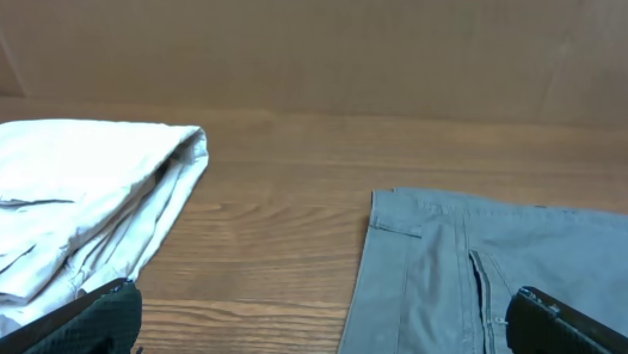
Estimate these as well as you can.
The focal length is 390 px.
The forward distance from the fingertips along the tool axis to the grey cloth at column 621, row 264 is 204 mm.
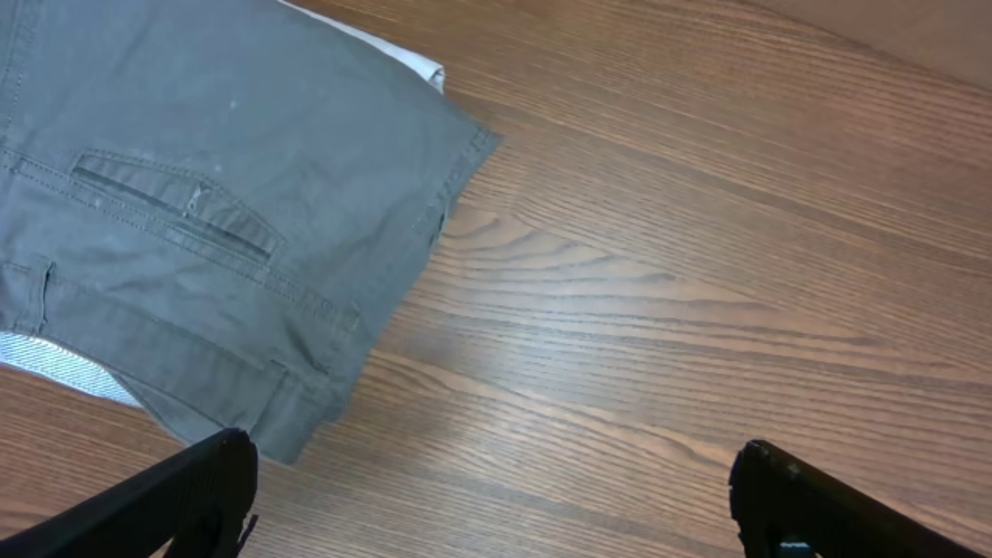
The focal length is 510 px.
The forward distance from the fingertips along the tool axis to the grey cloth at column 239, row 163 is 239 mm.
